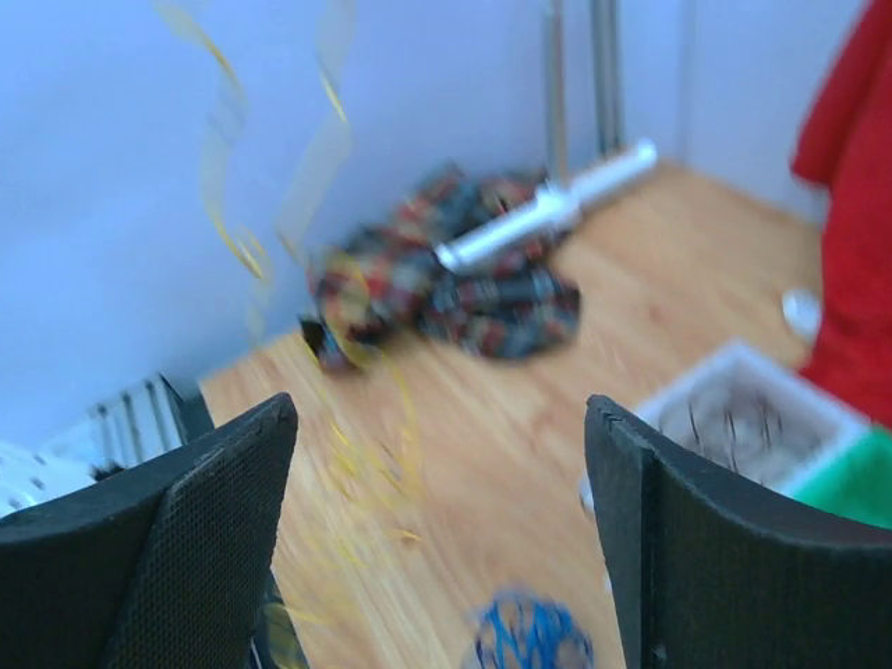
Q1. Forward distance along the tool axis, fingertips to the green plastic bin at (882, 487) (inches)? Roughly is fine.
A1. 4 inches

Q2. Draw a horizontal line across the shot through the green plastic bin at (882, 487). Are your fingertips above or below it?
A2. Above

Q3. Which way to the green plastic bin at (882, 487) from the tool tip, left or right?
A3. Right

